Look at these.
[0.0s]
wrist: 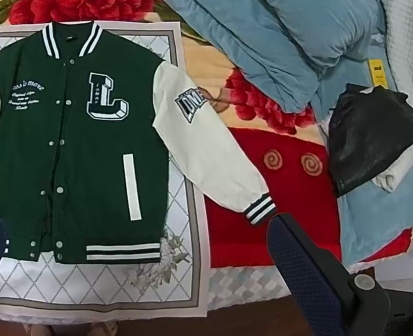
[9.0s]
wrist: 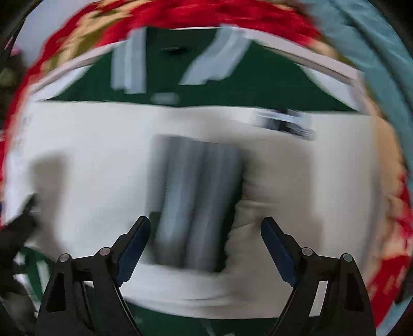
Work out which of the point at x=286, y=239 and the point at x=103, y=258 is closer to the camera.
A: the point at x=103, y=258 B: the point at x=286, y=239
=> A
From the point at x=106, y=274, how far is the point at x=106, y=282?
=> 0.6 centimeters.
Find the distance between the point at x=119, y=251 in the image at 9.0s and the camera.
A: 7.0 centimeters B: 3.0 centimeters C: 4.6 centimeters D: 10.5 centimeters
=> A
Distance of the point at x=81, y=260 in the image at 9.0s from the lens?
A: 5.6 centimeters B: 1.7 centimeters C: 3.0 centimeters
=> A
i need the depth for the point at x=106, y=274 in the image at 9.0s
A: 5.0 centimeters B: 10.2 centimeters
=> A
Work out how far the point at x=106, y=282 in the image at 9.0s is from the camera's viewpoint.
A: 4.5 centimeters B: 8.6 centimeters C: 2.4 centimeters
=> A
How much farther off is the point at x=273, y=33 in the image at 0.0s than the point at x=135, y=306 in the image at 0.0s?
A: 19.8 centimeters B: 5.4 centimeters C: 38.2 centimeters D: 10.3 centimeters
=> D
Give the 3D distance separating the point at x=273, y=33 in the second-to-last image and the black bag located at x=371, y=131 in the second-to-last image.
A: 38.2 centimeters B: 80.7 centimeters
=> A
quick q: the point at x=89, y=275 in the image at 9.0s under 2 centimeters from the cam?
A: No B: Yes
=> A
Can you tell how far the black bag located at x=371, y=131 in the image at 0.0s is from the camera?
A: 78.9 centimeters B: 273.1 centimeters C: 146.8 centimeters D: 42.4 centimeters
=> A
